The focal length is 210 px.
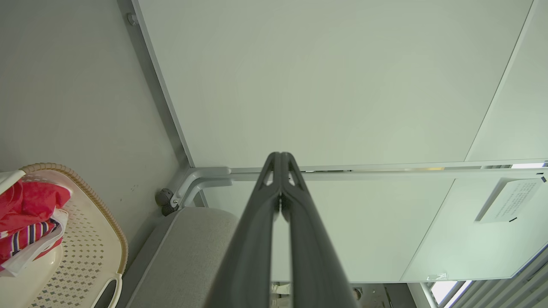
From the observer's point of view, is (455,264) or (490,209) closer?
(490,209)

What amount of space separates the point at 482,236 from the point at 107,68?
1.797m

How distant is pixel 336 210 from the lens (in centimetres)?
105.4

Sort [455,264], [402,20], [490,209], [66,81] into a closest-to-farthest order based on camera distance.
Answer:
[66,81] < [402,20] < [490,209] < [455,264]

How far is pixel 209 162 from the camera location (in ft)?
3.028

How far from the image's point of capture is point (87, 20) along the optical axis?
1.776 feet

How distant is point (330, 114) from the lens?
79.3cm

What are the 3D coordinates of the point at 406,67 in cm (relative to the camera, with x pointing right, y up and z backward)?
(44.7, 32.9, -69.5)

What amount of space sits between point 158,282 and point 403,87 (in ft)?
3.342

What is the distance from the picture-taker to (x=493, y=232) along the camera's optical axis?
100.6cm

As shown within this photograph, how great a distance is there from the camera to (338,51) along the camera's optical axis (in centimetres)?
67.8

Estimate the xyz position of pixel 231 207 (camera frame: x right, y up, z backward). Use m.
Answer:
(-0.215, -0.221, -1.050)

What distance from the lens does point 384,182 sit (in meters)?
0.953

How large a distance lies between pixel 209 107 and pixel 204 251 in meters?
0.513

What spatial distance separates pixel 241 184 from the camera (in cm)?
97.7

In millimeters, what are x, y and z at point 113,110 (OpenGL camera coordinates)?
(-504, 168, -635)

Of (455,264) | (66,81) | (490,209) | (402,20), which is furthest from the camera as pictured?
(455,264)

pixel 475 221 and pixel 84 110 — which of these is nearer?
pixel 84 110

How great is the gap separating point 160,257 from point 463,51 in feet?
3.981

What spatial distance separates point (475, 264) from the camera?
1.158m

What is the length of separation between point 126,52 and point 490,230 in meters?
1.802

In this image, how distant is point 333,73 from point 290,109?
191mm

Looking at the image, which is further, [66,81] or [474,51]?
[474,51]
